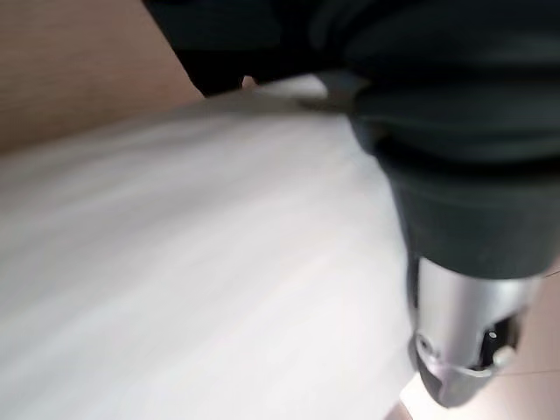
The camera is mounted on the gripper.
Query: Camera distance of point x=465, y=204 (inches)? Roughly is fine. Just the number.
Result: 3
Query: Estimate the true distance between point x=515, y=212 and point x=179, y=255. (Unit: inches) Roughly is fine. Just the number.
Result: 4
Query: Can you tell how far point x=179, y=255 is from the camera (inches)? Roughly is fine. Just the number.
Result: 4
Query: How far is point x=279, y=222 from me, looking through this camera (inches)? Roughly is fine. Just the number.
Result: 4
